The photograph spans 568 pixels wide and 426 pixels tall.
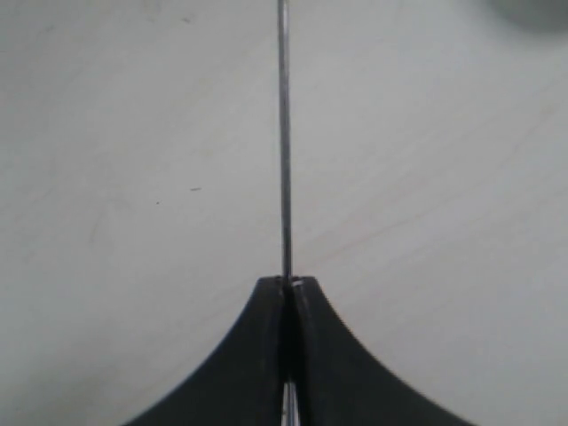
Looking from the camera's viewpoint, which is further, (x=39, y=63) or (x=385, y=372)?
(x=39, y=63)

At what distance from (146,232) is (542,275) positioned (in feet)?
0.52

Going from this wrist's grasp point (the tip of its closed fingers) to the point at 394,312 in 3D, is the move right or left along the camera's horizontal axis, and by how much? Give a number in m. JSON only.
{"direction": "right", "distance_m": 0.044}

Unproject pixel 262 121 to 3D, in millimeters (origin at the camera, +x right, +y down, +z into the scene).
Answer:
(-8, -28, 171)

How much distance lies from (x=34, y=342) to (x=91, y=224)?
0.207 feet

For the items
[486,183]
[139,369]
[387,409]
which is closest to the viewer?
[387,409]

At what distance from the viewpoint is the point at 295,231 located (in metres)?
0.18

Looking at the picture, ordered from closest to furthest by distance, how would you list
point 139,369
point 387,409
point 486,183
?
point 387,409
point 486,183
point 139,369

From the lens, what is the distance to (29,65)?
0.574 ft

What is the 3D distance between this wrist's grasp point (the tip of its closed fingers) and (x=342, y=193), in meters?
0.07

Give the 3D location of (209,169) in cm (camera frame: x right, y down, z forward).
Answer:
(-2.9, -1.0, 17.6)

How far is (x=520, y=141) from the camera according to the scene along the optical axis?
163 mm

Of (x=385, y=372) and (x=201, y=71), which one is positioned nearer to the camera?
(x=385, y=372)

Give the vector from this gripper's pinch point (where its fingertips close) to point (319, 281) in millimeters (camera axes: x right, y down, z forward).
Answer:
(14, 5, 60)

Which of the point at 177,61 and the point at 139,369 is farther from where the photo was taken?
the point at 139,369

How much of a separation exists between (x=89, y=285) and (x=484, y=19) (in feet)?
0.62

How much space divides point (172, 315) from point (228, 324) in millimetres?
25

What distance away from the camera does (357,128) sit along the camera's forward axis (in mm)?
168

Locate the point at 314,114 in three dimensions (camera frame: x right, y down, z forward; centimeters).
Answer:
(1.3, -3.1, 16.8)

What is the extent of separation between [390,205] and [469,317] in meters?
0.06

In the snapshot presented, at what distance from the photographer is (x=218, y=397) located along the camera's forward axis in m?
0.07

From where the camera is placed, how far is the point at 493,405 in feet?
0.60

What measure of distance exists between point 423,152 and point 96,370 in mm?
170

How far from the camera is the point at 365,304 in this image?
0.18m

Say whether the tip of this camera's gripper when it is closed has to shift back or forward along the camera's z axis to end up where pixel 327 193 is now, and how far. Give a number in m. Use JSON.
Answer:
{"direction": "forward", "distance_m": 0.054}

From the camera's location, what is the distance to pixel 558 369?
0.583 feet

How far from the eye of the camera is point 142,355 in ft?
0.64
